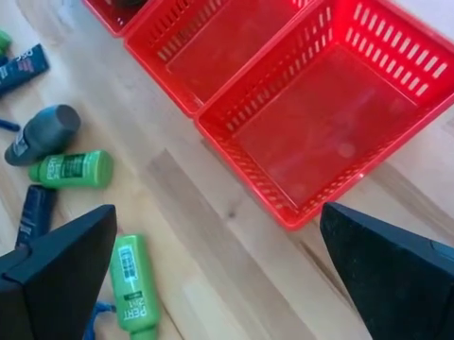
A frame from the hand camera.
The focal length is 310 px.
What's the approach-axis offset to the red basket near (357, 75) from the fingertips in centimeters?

17.1 cm or so.

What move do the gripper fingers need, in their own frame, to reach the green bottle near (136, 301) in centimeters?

The green bottle near (136, 301) is 6.2 cm left, 14.4 cm down and 11.1 cm forward.

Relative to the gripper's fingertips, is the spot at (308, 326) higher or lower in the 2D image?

In the 2D image, the spot at (308, 326) appears lower than the gripper's fingertips.

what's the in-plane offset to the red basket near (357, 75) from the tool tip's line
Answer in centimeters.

12.3 cm right and 4.0 cm up to line up with the red basket near (357, 75).

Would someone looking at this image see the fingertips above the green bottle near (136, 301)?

Yes.

